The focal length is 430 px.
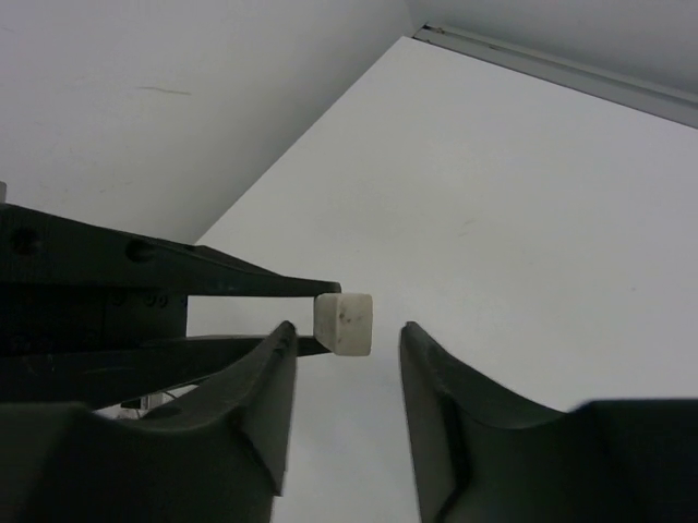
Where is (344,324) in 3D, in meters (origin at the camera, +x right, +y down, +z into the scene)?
(-0.003, 0.020, 0.142)

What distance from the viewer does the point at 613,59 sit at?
523 millimetres

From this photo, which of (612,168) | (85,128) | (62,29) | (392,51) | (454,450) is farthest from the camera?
(392,51)

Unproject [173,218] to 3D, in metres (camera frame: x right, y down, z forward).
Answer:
(-0.317, -0.081, 0.750)

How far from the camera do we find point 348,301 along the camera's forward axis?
0.471 ft

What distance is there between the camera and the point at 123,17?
55.9 cm

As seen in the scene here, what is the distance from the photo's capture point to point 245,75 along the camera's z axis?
0.692 metres

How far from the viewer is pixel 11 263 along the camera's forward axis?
0.395 feet

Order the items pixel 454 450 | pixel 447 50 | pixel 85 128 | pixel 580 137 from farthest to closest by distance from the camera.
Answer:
pixel 447 50, pixel 85 128, pixel 580 137, pixel 454 450

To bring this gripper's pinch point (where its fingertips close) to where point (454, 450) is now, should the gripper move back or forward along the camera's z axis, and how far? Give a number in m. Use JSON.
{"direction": "back", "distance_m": 0.075}

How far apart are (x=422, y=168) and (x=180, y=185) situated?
41.7 centimetres

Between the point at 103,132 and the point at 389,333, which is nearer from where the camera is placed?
the point at 389,333

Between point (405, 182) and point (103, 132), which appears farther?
point (103, 132)

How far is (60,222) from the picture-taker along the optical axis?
0.130 metres

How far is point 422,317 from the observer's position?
47.1 centimetres

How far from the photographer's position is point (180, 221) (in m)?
0.761

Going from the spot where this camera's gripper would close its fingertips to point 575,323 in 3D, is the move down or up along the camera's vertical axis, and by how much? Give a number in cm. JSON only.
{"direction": "down", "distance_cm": 3.2}

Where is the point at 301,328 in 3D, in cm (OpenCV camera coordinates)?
(-6.5, 8.0, 53.4)

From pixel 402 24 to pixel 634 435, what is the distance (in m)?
0.918

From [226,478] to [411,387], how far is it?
6.6cm

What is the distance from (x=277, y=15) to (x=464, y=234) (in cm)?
47.0

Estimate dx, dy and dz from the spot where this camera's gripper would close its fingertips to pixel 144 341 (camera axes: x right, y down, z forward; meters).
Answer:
(-0.085, 0.009, 0.028)

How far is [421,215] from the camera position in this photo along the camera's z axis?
1.752 feet

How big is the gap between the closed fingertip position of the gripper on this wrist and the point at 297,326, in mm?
399

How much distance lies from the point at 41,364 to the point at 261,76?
67.9cm

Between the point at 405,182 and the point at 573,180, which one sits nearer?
the point at 573,180

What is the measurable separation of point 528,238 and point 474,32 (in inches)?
15.89
